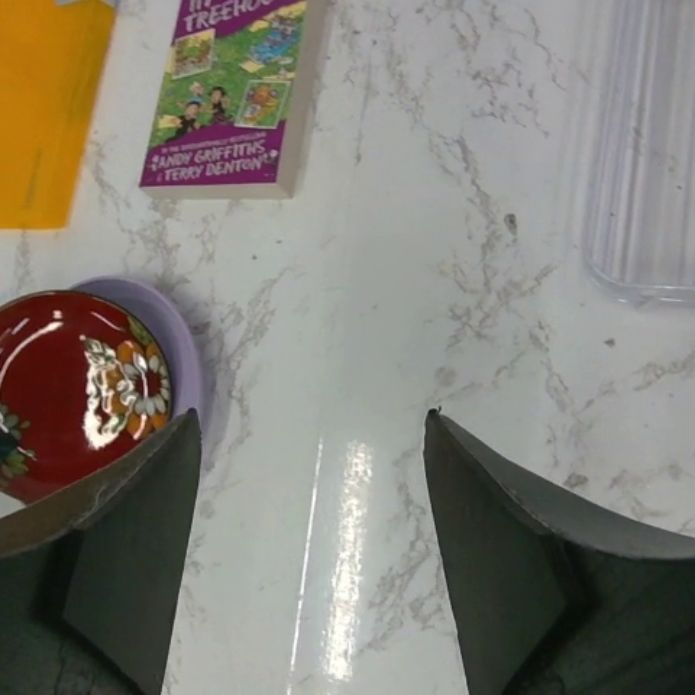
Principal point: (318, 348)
[request] Relative to the camera, where is the purple book? Axes are x right, y down, z forward; units are centimetres.
[reply] (-6.3, -20.1, 43.4)
